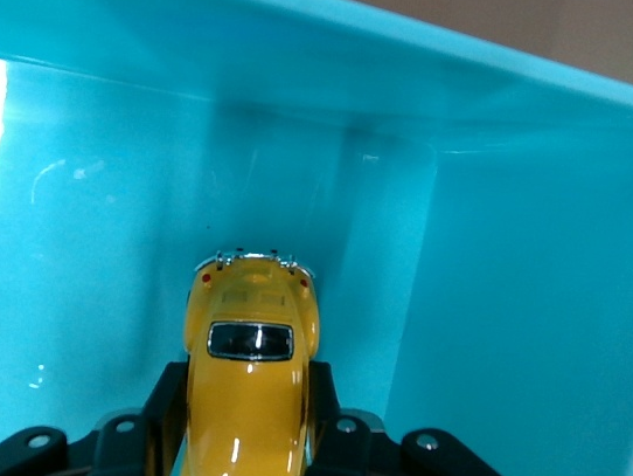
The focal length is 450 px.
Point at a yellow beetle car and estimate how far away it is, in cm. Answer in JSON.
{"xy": [252, 310], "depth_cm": 14.5}
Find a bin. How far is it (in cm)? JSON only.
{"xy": [125, 107], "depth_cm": 15.6}
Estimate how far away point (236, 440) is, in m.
0.135
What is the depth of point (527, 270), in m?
0.149
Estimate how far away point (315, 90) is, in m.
0.128
